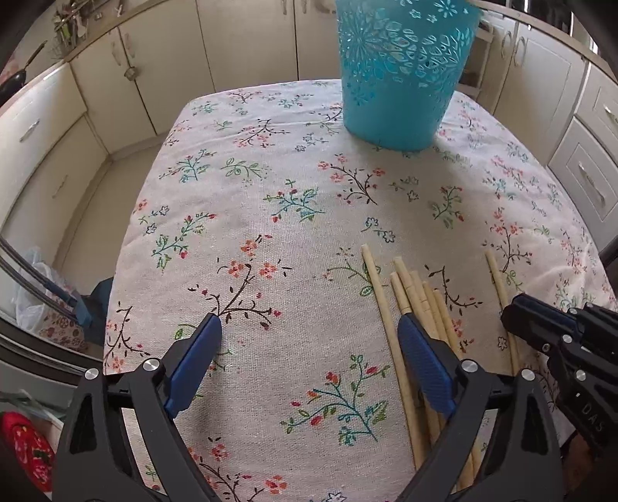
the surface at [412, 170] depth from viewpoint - 0.181 m.
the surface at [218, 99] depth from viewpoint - 0.266 m.
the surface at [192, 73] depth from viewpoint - 0.707 m.
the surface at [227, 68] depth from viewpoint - 0.731 m.
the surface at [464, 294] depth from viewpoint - 0.122 m.
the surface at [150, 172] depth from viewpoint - 0.191 m.
